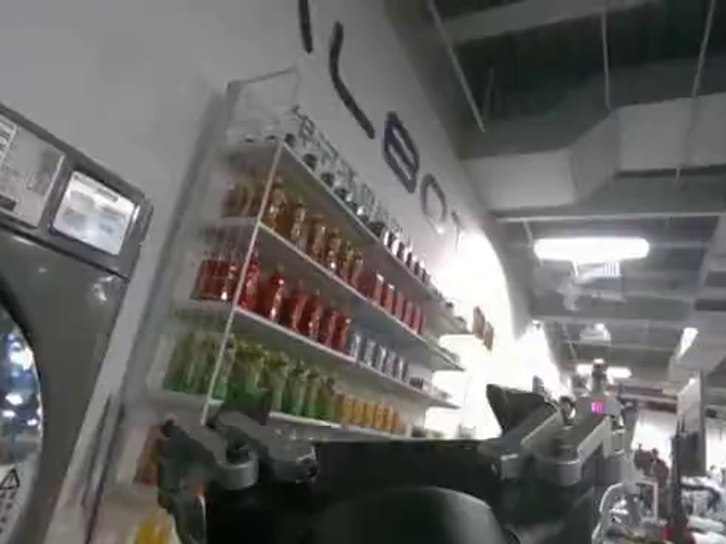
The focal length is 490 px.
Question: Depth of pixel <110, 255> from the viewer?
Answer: 662 millimeters or so.

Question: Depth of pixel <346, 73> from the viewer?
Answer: 2963 millimeters or so.

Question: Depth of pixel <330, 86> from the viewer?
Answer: 2813 millimeters or so.

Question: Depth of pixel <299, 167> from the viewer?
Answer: 1821 millimeters or so.

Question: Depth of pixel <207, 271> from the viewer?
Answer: 1758 millimeters or so.

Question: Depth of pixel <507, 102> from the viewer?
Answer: 4886 millimeters or so.

